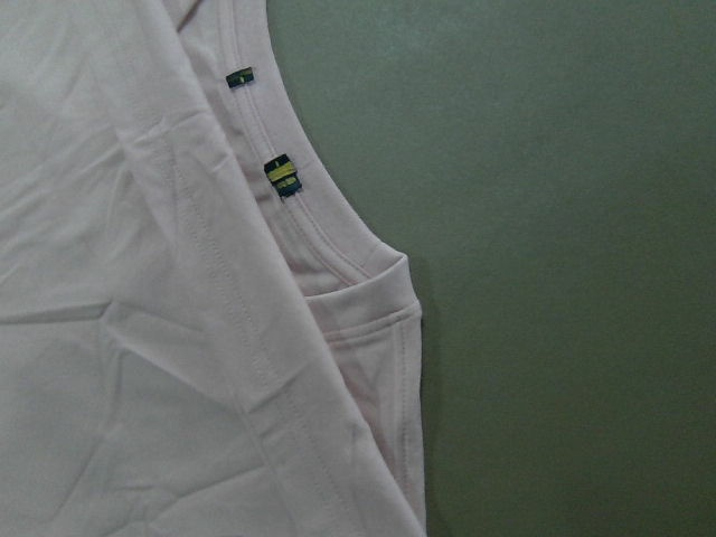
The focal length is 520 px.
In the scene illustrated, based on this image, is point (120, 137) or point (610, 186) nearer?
point (610, 186)

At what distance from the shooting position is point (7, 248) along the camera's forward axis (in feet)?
0.80

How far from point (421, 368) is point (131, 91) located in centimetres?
18.2

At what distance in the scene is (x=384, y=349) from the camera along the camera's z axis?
20.9 centimetres

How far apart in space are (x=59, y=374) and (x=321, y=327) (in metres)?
0.12

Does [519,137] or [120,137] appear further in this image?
[120,137]

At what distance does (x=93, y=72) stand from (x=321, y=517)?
0.23 meters

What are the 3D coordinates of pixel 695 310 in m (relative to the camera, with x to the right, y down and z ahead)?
(0.126, 0.016, 0.193)

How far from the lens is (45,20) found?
25.4cm

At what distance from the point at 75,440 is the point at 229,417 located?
2.87 inches

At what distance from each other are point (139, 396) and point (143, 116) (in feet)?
0.41

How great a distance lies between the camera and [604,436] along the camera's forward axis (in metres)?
0.19

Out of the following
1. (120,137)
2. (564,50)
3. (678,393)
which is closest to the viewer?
(678,393)

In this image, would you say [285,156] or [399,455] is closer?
[399,455]

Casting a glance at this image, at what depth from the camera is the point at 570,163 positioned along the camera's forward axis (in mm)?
207

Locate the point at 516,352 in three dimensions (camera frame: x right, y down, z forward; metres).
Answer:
(0.061, 0.034, 0.202)

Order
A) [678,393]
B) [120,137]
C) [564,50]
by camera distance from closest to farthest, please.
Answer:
1. [678,393]
2. [564,50]
3. [120,137]

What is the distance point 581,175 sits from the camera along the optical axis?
206 mm

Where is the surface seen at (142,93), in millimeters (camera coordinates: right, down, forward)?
(-100, -80, 238)

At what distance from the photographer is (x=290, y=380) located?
0.21 metres

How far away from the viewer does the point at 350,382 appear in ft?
0.69

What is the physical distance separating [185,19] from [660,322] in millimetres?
243

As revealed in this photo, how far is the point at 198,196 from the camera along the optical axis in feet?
0.74
